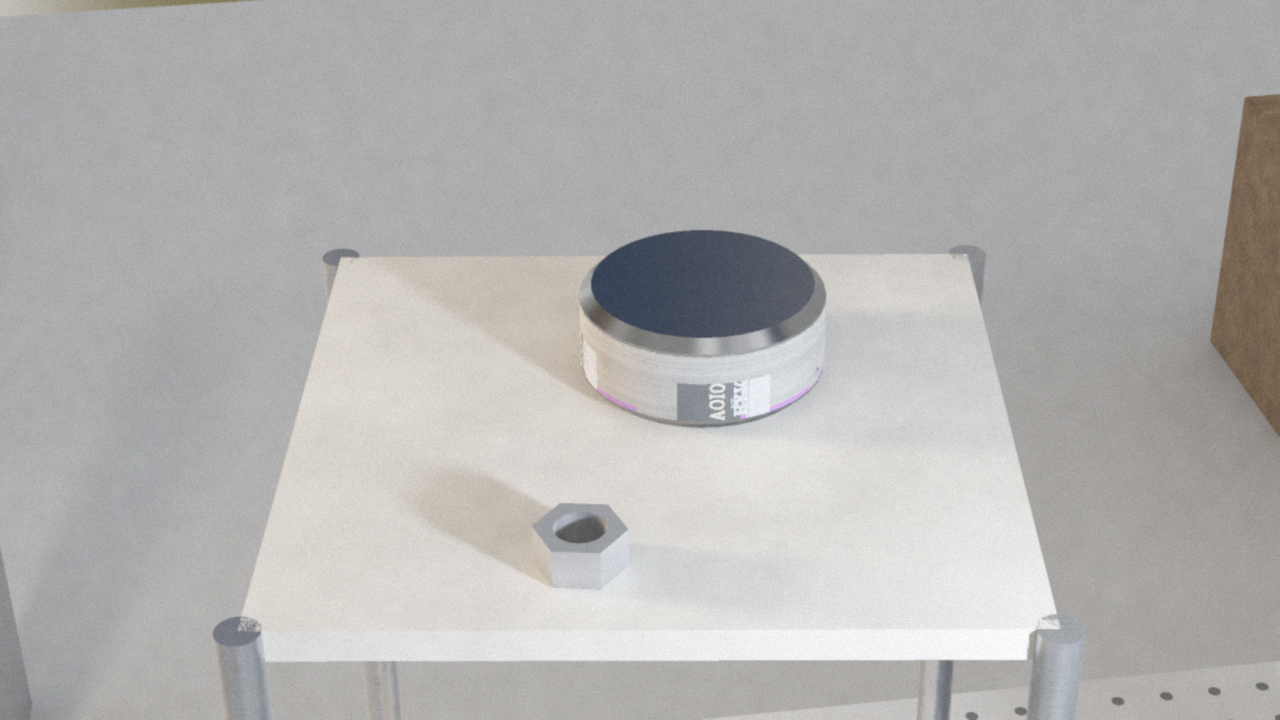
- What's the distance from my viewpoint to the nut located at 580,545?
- approximately 64.8 cm
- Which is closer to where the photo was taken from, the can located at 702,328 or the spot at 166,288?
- the can located at 702,328
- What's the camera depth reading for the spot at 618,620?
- approximately 63.8 cm
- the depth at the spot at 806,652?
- approximately 63.8 cm
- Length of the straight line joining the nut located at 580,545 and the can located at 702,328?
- approximately 10.2 cm
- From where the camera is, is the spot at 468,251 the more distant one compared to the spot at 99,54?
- no
